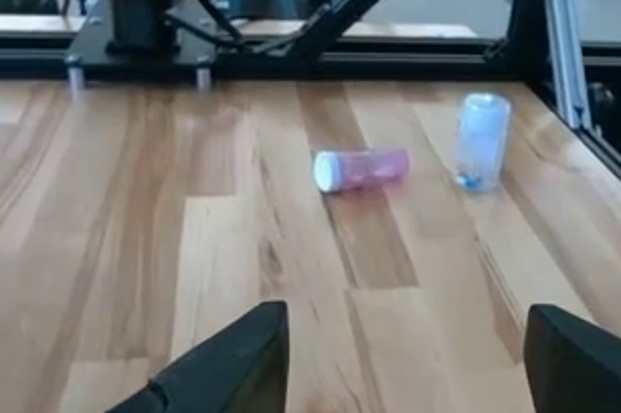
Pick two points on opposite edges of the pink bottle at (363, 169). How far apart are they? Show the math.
Physical size ≈ 6.6 cm
Endpoints: (314, 173), (407, 166)
Size in pixels = sqrt((407 - 314)^2 + (173 - 166)^2) = 93 px
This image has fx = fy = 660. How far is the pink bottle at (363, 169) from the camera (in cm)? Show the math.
Depth = focal length * physical size / size in pixels = 660 * 6.6 / 93 = 46.8 cm
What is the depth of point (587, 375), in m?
0.084
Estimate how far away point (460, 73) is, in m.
0.632
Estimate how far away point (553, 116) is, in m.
0.581
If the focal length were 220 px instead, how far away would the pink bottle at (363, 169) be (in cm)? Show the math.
Depth = focal length * physical size / size in pixels = 220 * 6.6 / 93 = 15.6 cm
